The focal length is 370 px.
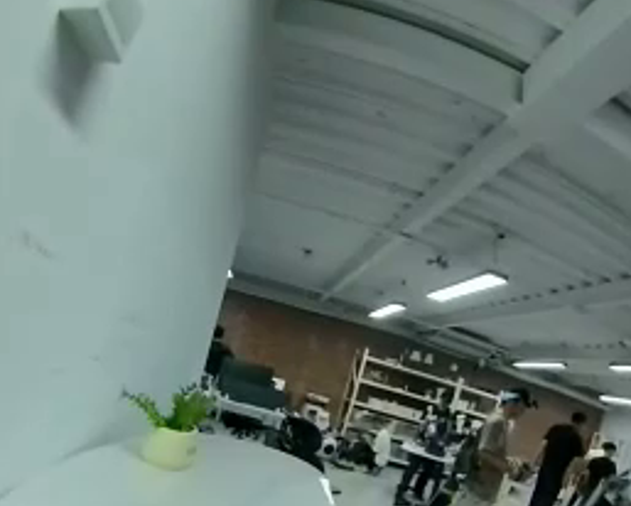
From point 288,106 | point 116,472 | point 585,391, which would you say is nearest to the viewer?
point 116,472

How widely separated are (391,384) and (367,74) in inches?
151.15

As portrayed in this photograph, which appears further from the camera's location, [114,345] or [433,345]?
[433,345]

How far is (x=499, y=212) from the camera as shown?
118.17 inches

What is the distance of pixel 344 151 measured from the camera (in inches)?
112.93

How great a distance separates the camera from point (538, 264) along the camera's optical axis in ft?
11.519

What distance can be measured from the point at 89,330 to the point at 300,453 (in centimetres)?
135.4

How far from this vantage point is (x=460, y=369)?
4.756 m

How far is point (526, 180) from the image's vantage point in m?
2.556

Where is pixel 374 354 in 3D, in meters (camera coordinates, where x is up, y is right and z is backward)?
(-1.329, 0.823, -4.952)

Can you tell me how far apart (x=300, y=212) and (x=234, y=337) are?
6.918ft

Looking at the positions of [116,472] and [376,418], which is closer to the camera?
[116,472]

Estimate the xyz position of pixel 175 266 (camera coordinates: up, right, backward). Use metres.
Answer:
(-0.023, -0.384, -1.009)

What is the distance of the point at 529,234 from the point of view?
314.3cm

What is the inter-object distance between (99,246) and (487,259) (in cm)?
381.5

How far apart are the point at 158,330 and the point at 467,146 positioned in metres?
2.238

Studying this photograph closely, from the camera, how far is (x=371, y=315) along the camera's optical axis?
5.048 meters

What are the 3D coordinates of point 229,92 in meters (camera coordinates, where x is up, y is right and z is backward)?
(0.516, -0.250, -1.197)

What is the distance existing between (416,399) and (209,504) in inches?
187.28

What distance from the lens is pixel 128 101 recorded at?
540mm

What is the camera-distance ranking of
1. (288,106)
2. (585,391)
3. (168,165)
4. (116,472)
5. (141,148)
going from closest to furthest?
(116,472), (141,148), (168,165), (288,106), (585,391)

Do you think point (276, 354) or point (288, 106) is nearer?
point (288, 106)

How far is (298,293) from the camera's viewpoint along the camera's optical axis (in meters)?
5.084
